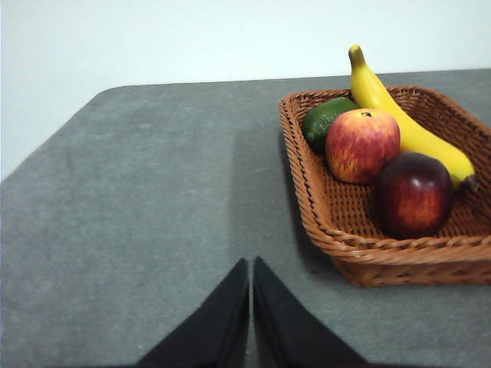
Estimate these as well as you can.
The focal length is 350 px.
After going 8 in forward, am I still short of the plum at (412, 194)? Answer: no
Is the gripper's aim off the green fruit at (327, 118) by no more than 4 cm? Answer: no
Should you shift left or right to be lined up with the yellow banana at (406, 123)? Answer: right
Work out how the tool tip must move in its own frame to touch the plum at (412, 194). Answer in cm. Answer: The fingertips will meet the plum at (412, 194) after a gripper-frame move of 11.9 cm to the right, 2.7 cm down and 13.7 cm forward.
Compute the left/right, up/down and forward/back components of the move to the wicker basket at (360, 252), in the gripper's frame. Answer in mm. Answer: In the end effector's own frame, reaching the wicker basket at (360, 252) takes a move of 65 mm to the right, 41 mm down and 78 mm forward.
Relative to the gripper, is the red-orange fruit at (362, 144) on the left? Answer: no
